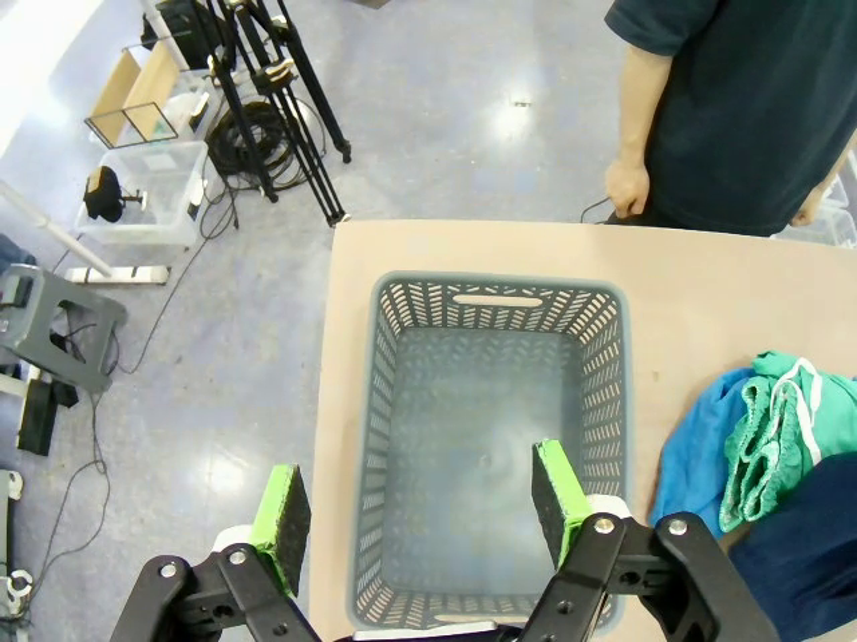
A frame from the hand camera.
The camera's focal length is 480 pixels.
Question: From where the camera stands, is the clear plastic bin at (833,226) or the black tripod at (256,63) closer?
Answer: clear plastic bin

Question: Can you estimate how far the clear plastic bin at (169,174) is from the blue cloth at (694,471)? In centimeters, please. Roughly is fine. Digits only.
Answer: 194

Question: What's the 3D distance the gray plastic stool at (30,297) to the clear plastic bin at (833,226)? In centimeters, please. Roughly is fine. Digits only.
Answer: 290

